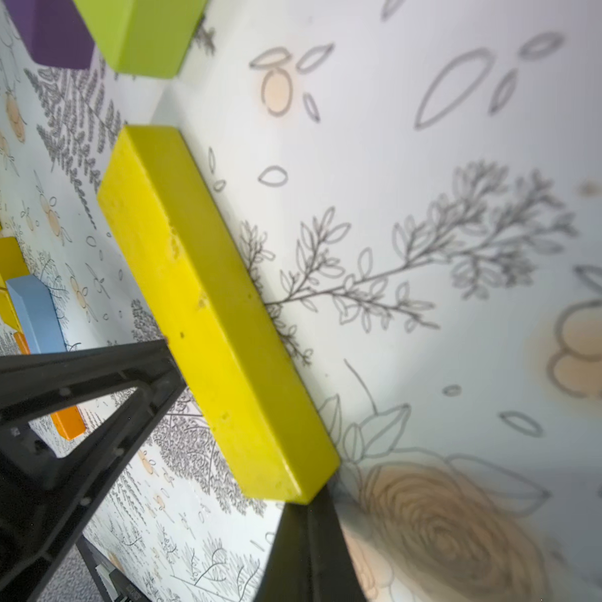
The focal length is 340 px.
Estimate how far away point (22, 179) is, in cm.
18.0
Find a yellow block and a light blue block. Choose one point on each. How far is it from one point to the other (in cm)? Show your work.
Yellow block: at (156, 203), depth ≈ 7.5 cm
Light blue block: at (32, 302), depth ≈ 20.8 cm
Gap in the image plane ≈ 13.5 cm
Depth gap = 20.8 - 7.5 = 13.3 cm
Distance = sqrt(gap in the image plane^2 + depth gap^2) = sqrt(13.5^2 + 13.3^2) = 19.0 cm
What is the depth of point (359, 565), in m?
0.098
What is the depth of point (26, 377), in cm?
9.1
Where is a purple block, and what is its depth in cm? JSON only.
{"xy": [55, 36], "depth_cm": 9.0}
